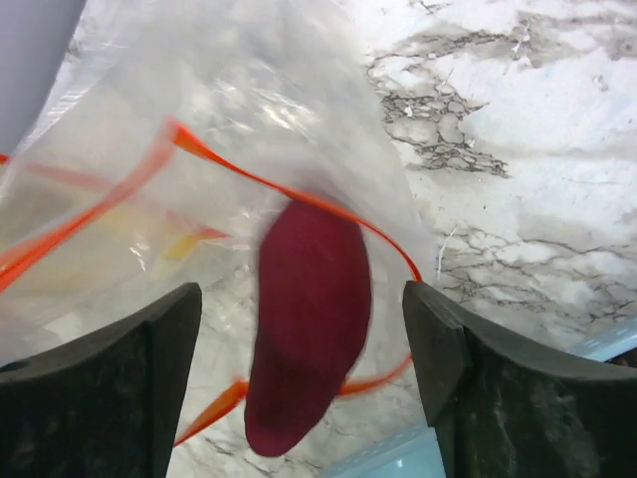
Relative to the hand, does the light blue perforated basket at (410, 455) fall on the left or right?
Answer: The answer is right.
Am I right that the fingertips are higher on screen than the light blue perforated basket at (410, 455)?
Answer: Yes.
